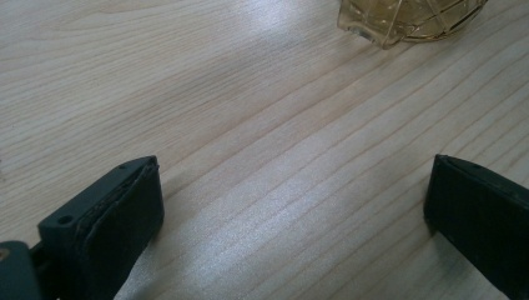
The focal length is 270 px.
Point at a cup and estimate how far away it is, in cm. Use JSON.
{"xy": [407, 19], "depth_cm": 12.7}
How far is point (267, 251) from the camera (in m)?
0.10
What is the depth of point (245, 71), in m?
0.13
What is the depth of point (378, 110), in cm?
12.0
